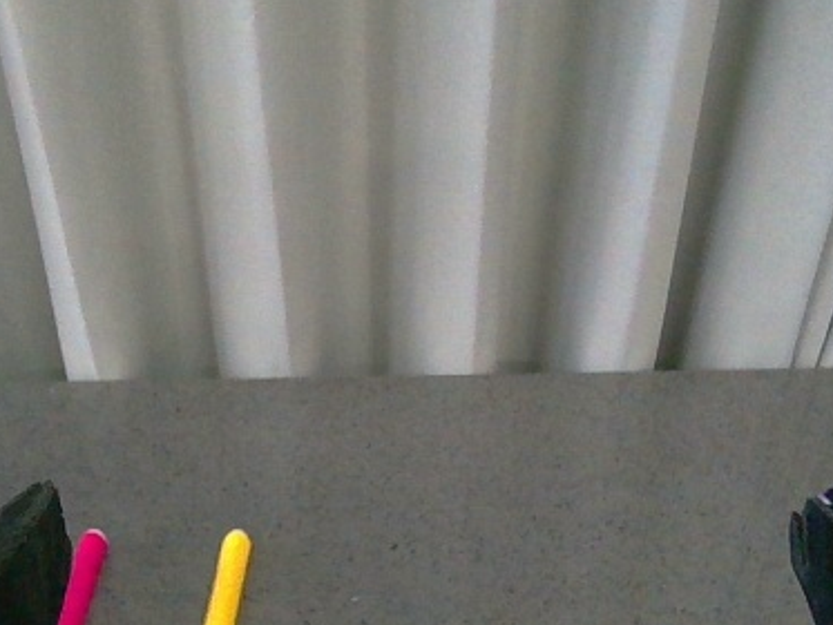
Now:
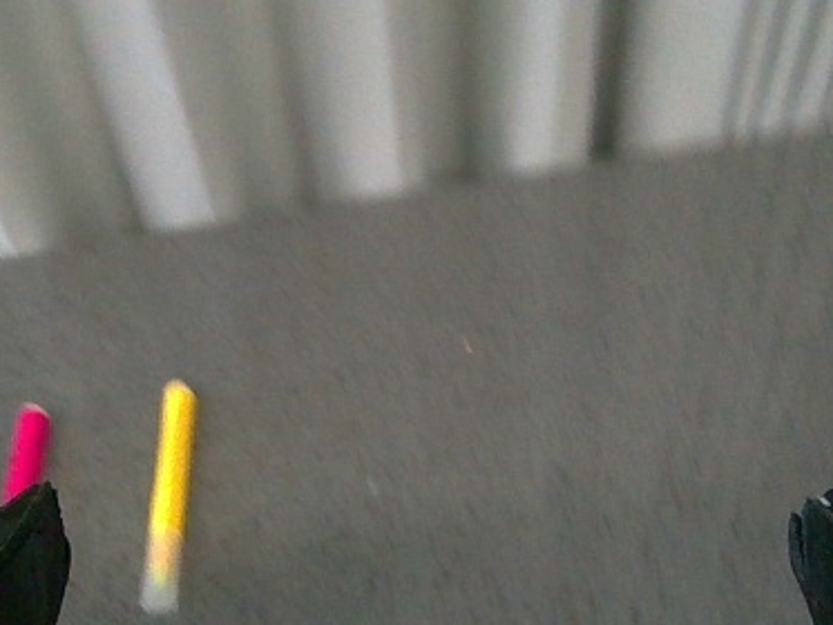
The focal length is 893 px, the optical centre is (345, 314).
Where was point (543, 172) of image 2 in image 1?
[612, 375]
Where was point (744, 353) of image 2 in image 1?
hidden
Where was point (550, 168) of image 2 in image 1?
[618, 373]
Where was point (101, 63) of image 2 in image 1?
[212, 217]
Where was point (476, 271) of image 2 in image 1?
[538, 461]
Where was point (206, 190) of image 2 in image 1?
[286, 346]
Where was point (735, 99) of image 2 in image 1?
[805, 329]
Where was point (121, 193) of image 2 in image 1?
[205, 336]
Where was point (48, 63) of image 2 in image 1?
[161, 210]
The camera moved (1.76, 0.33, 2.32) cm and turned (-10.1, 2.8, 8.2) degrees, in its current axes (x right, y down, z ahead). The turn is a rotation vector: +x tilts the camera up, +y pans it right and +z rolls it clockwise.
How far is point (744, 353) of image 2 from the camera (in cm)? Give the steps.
Match in image 1: hidden, so can't triangulate
Estimated depth ≈ 47.6 cm
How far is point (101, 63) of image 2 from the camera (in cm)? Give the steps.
Match in image 1: (212, 217)
Lens distortion: small
With the camera's turn undone = (212, 217) rotated by (10.1, -2.8, -8.2) degrees = (137, 76)
Disparity in x = 137 - 101 = 36 px
Pixels from centre = 137 - 345 = -208 px
Depth = (focal length * move right - pixels from centre * move ahead) / disparity = (893 * 1.76 - (-208) * 2.32) / 36 = (1571.68 - (-482.56)) / 36 = 2054.24 / 36 = 57.1 cm
